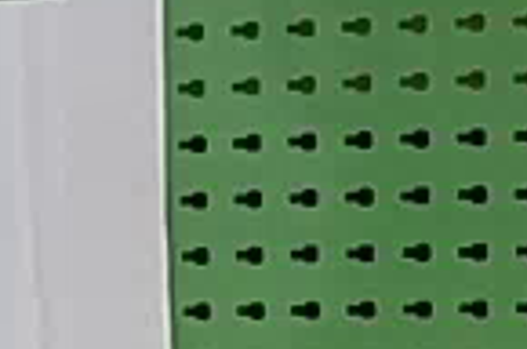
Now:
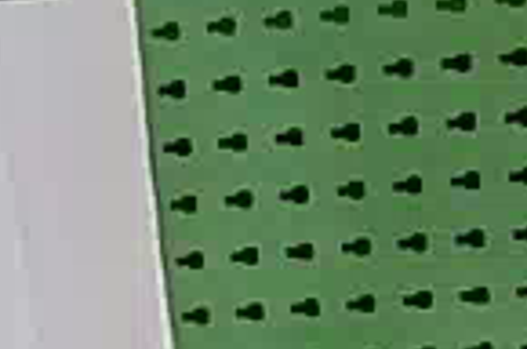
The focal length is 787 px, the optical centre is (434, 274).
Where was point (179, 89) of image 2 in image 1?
[200, 141]
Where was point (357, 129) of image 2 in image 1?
[371, 193]
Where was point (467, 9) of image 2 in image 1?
[485, 86]
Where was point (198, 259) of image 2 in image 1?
[205, 309]
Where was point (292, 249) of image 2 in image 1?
[298, 306]
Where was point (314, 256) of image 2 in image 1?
[319, 315]
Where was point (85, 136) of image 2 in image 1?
[104, 183]
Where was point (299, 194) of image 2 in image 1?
[309, 253]
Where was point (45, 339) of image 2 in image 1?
out of view
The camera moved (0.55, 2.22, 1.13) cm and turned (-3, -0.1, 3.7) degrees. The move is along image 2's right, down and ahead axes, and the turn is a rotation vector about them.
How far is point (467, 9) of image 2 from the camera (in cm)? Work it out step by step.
In image 1: (485, 86)
Lens distortion: small
Corrected for the turn = (485, 86) rotated by (3, 0.1, -3.7) degrees = (473, 39)
Shift in y = 39 - 9 = 30 px
Pixels from centre = 39 - 274 = -235 px
Depth = (focal length * move down - pixels from centre * move ahead) / shift = (787 * 2.22 - (-235) * 1.13) / 30 = (1747.14 - (-265.55)) / 30 = 2012.69 / 30 = 67.1 cm
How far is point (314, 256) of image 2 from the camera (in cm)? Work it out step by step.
In image 1: (319, 315)
Lens distortion: small
Corrected for the turn = (319, 315) rotated by (3, 0.1, -3.7) degrees = (322, 281)
Shift in y = 281 - 256 = 25 px
Pixels from centre = 281 - 274 = 7 px
Depth = (focal length * move down - pixels from centre * move ahead) / shift = (787 * 2.22 - 7 * 1.13) / 25 = (1747.14 - 7.91) / 25 = 1739.23 / 25 = 69.6 cm
